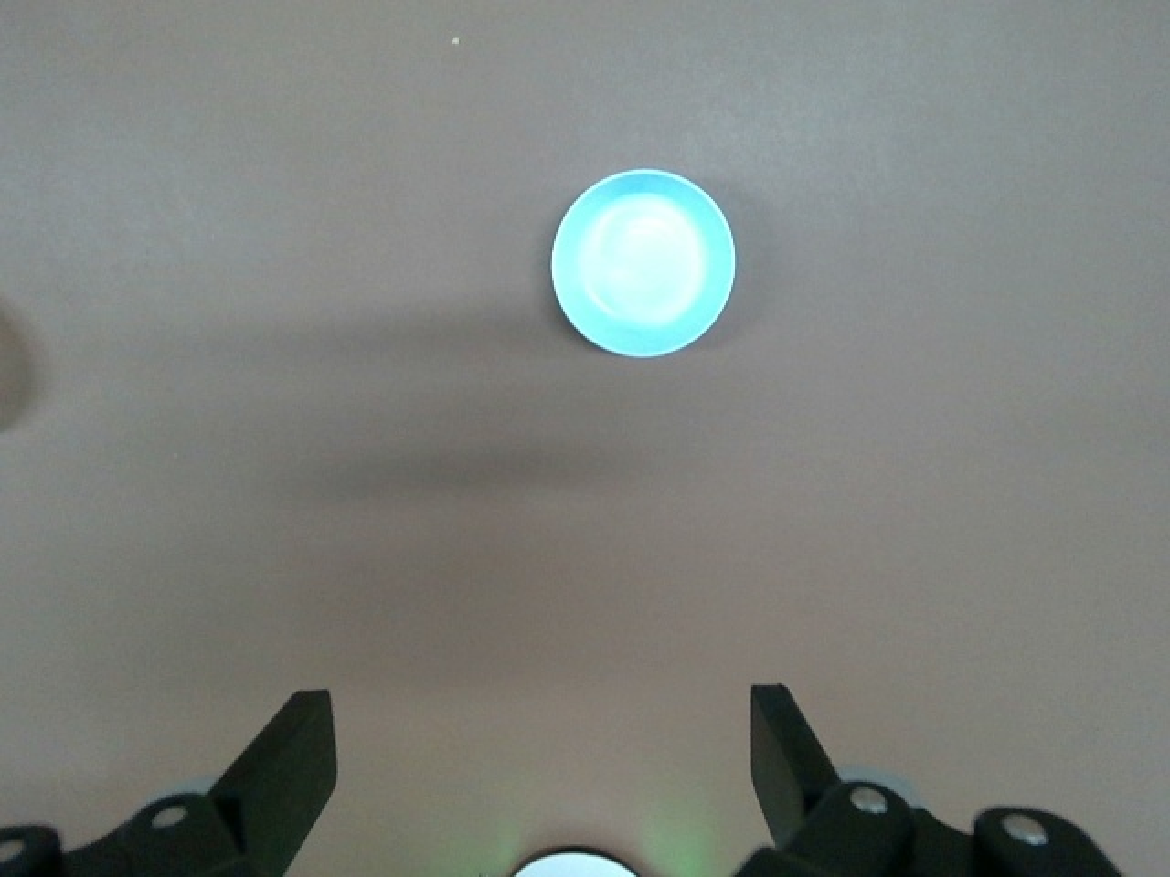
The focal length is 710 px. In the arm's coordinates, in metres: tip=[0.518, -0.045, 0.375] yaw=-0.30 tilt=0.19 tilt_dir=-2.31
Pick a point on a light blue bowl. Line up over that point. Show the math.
Light blue bowl: at (644, 247)
Spot straight below the gripper: (610, 376)
Error right in the image ≈ 0.024 m
Error up in the image ≈ 0.093 m
Image right, in the arm's axes = (cos(yaw), sin(yaw)) = (cos(-0.30), sin(-0.30)) = (0.955, -0.296)
Image up, in the arm's axes = (-sin(yaw), cos(yaw)) = (0.296, 0.955)
Move = error right * image right + error up * image up = 0.024 * (0.955, -0.296) + 0.093 * (0.296, 0.955) = (0.050, 0.082) m
Goal = tip + move = (0.518, -0.045) + (0.050, 0.082) = (0.568, 0.037) m
Distance to move = sqrt(0.050^2 + 0.082^2) = 0.096 m
Lined up already (within 0.02 m)? 0.096 >= 0.02, so no
